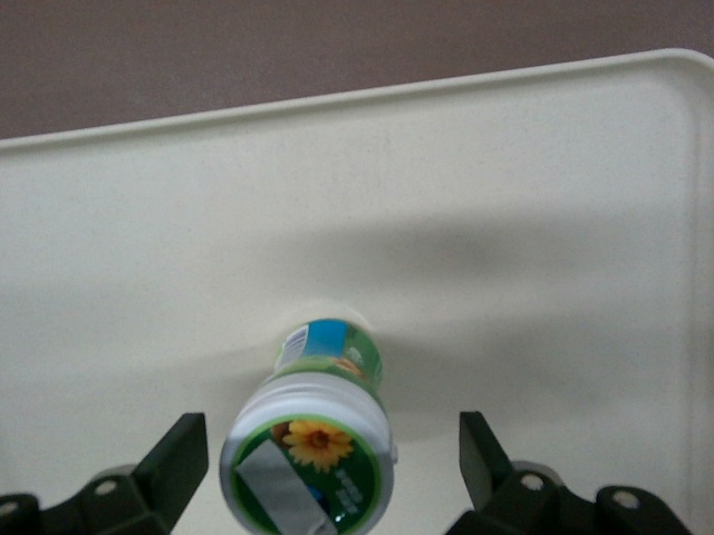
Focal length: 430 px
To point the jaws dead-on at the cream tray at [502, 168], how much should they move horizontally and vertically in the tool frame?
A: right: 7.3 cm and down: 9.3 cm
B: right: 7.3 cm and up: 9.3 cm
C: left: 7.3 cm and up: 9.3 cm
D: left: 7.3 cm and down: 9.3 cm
B

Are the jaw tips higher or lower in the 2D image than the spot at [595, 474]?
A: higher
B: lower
A

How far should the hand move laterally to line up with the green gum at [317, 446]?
Left: 0.3 cm.

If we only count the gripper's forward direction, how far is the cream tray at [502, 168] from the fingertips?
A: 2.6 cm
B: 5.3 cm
B

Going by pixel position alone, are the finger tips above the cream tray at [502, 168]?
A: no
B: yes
A

